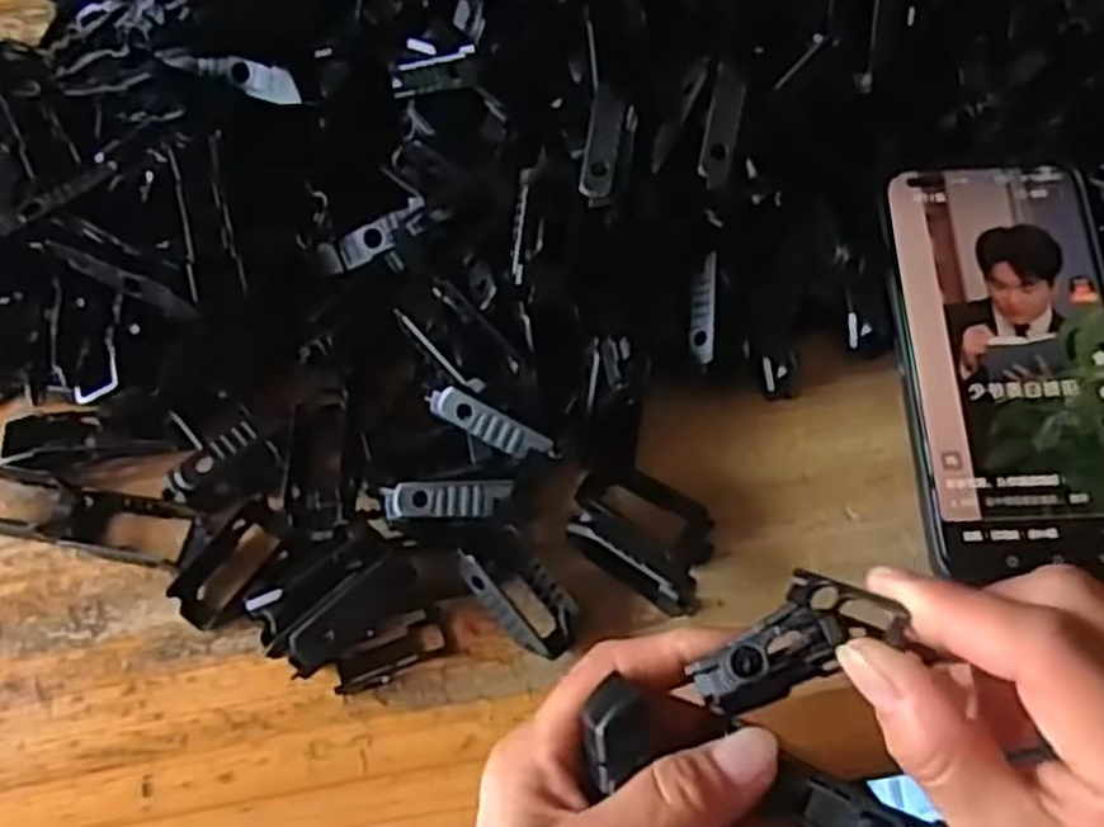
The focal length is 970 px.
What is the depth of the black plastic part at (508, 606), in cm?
32.2
